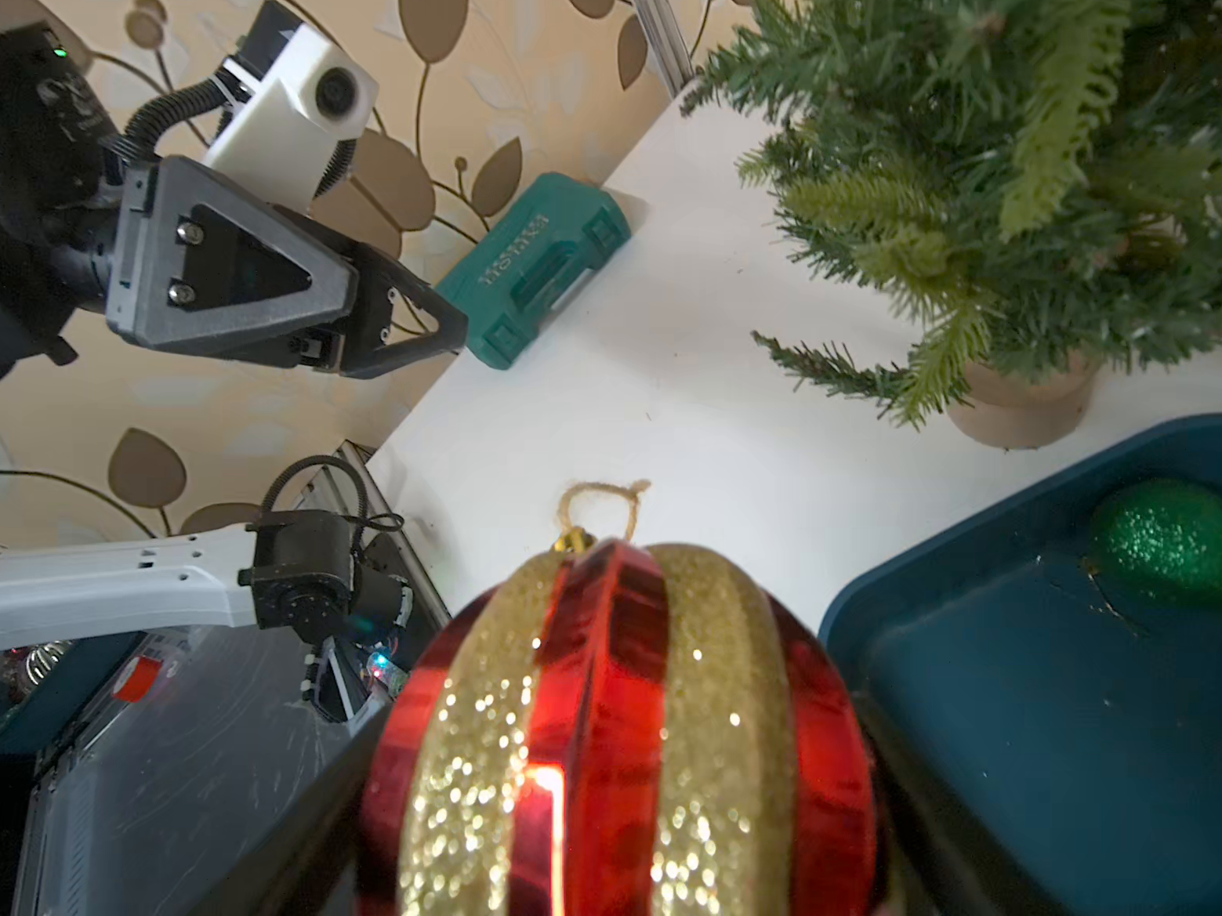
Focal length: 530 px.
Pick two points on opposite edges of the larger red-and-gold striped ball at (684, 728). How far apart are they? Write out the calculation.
True size ≈ 6.3 cm
Edges: (386, 728), (857, 728)
Size in the image = 857 - 386 = 471 px
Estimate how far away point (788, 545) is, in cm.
37.7
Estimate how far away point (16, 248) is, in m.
0.22
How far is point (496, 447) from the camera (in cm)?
58.4
